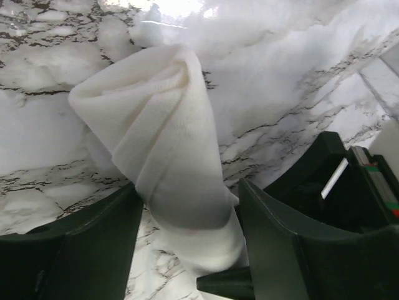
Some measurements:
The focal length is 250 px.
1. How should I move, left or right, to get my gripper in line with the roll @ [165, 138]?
Left
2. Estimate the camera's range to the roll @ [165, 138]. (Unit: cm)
Around 11.3 cm
